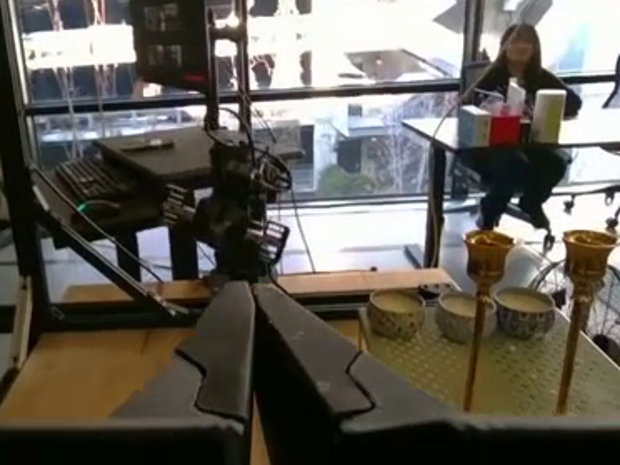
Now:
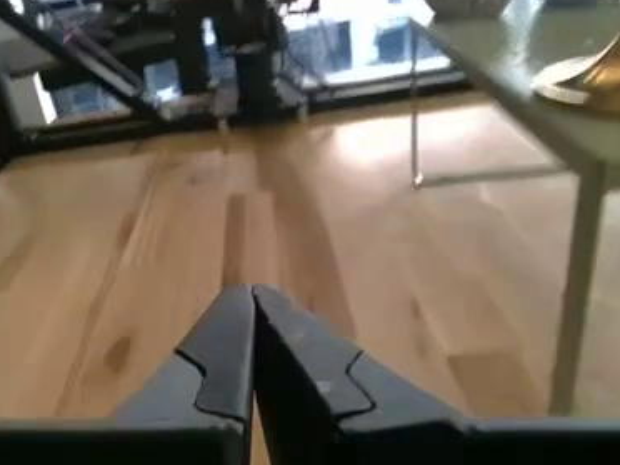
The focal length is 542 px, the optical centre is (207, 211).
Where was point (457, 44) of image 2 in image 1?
hidden
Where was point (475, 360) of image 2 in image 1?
out of view
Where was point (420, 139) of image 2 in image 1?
hidden
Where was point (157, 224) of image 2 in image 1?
hidden
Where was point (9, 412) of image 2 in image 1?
out of view
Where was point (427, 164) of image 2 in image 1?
hidden
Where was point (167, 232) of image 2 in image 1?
hidden
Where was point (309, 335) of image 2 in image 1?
on the gripper
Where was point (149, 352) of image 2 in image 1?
out of view
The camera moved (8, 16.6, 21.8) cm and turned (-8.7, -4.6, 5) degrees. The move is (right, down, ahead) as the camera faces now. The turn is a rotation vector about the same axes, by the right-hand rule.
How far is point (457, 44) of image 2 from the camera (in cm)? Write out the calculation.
In image 1: hidden, so can't triangulate
Depth ≈ 31.9 cm
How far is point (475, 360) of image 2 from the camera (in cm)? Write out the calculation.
In image 1: out of view, so can't triangulate
Depth ≈ 29.8 cm
